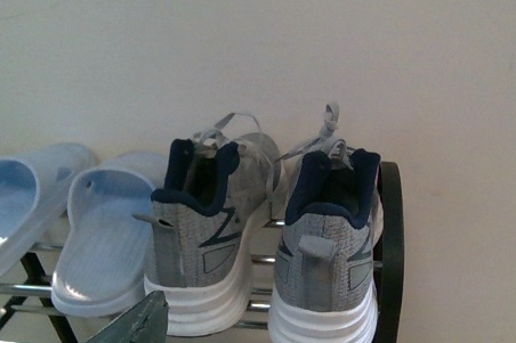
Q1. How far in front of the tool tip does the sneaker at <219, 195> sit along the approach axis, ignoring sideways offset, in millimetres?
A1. About 208 millimetres along the axis.

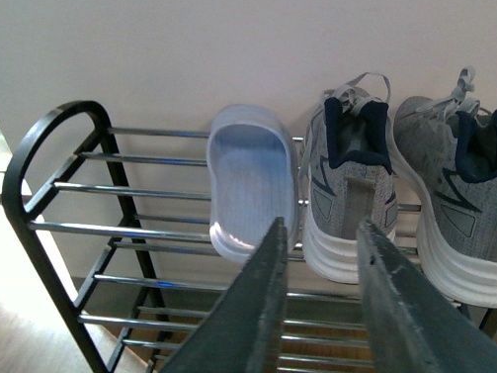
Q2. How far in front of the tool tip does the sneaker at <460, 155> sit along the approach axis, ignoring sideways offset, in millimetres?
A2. About 185 millimetres along the axis.

